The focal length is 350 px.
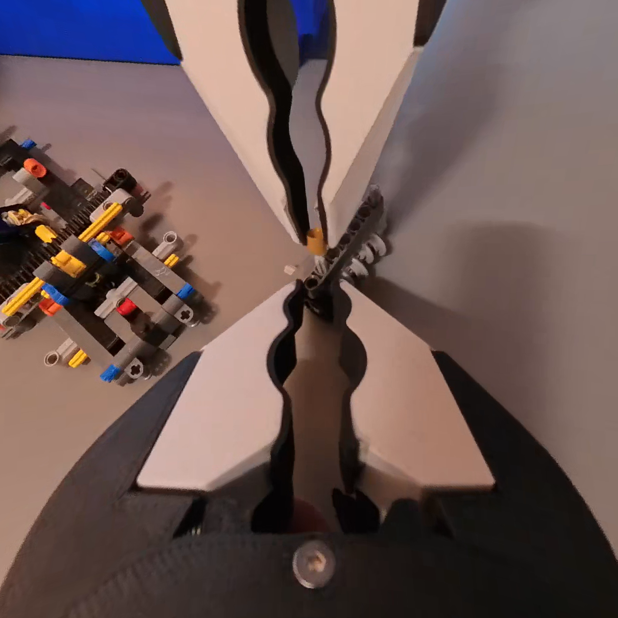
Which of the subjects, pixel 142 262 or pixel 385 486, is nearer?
pixel 385 486

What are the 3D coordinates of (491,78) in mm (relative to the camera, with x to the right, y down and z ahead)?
(114, -142, 221)

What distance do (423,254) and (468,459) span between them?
5.14 inches

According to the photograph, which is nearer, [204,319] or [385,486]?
[385,486]

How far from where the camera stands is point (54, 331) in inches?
7.21

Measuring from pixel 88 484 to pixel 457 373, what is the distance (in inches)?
3.22

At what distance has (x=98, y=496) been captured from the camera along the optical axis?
61mm

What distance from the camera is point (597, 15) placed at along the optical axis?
0.23 metres

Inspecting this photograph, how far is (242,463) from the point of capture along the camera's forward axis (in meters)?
0.07

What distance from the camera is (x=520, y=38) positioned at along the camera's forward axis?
23.2cm

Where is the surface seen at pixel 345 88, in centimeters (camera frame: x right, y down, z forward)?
(0.9, -5.6, 9.1)

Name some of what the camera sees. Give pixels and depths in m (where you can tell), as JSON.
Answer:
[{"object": "bush", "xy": [315, 242], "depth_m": 0.132}, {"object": "part-built model", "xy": [80, 263], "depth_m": 0.167}, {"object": "grey table", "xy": [532, 173], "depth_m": 0.192}, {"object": "black holed beam", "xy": [356, 228]}]

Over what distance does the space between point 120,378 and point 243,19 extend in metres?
0.14

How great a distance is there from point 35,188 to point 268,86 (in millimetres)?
186

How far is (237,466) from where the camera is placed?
0.214 feet

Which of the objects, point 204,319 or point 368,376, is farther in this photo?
point 204,319

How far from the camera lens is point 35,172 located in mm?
206

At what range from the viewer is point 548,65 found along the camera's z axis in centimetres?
22.1
